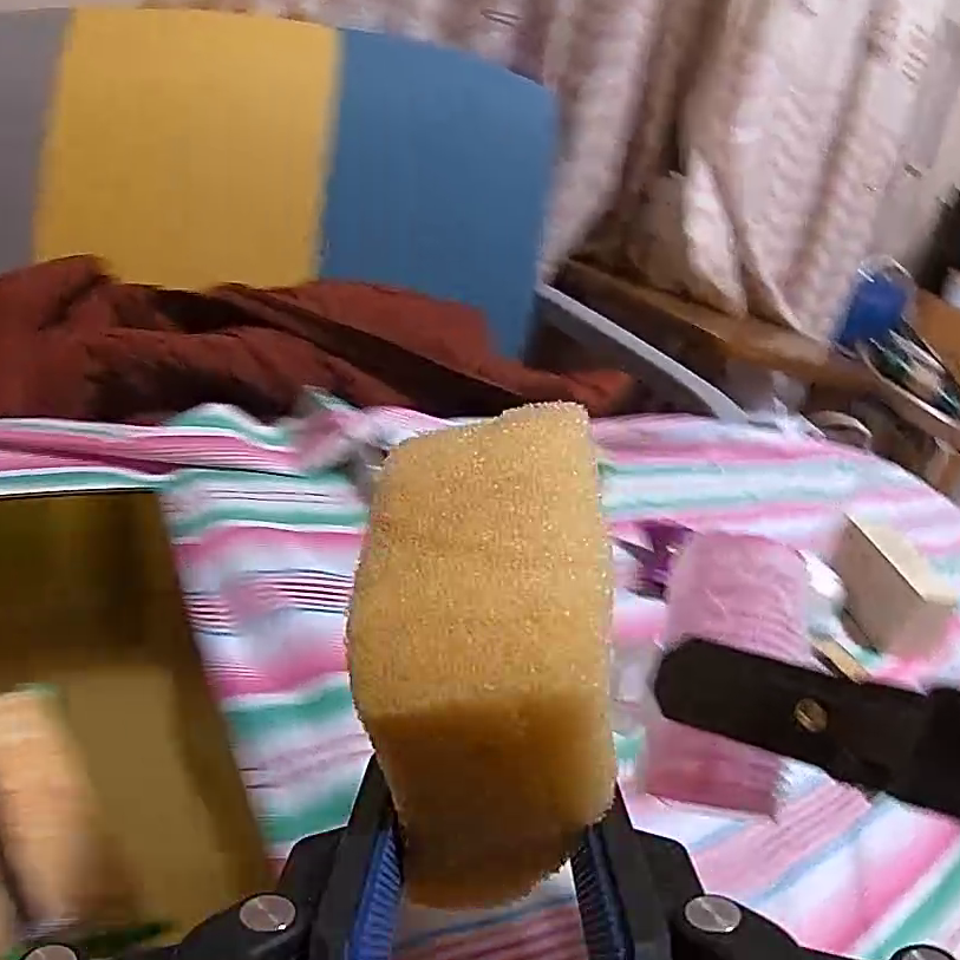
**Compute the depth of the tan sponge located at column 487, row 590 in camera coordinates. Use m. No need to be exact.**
0.10 m

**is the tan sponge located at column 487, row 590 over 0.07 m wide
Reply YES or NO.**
NO

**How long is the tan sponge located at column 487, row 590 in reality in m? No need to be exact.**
0.08 m

